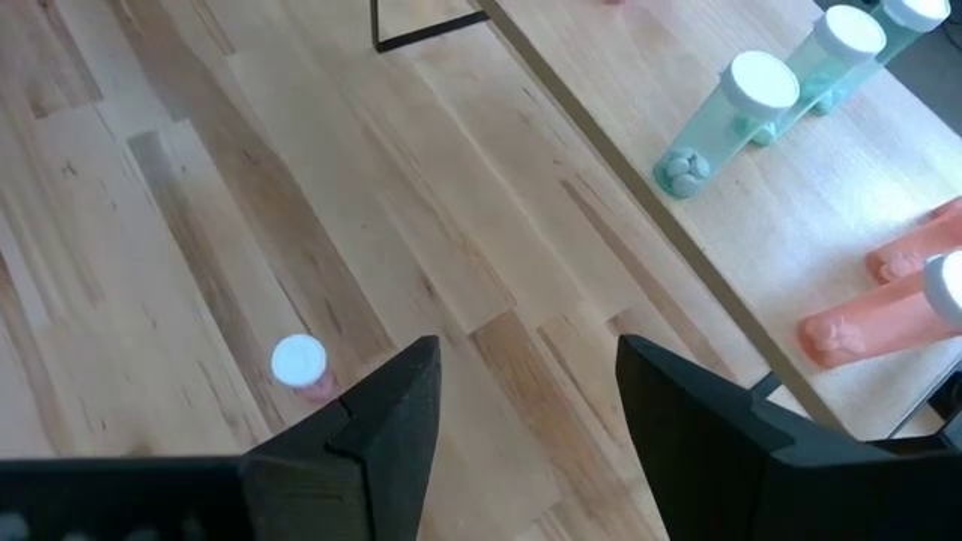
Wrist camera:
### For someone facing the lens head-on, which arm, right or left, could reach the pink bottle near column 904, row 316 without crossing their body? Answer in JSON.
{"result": "left"}

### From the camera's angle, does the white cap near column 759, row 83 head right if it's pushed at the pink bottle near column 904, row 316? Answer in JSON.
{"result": "yes"}

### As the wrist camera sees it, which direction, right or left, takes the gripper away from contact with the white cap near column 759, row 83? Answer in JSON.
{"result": "left"}

